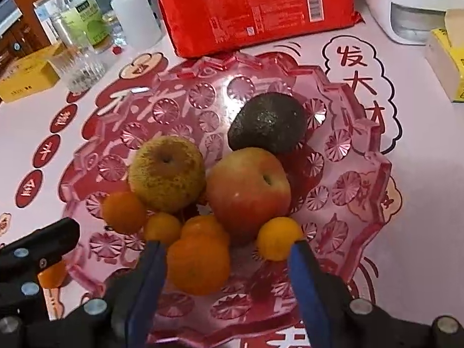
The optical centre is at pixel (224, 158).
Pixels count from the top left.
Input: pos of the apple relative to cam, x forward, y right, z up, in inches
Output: (8.7, 0.6, -0.7)
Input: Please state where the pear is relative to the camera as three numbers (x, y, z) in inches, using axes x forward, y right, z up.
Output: (9.8, -1.9, -0.2)
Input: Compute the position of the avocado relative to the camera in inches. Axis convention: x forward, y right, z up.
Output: (9.9, 1.3, 1.4)
